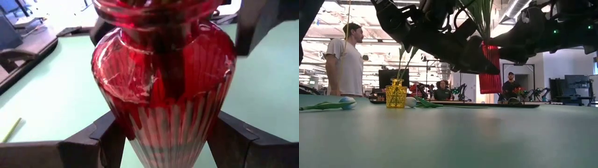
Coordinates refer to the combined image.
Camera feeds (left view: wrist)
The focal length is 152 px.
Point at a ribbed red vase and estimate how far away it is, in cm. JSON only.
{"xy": [163, 89], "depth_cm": 5.6}
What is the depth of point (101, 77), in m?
0.06
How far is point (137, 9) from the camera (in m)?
0.04
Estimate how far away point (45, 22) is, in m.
3.29
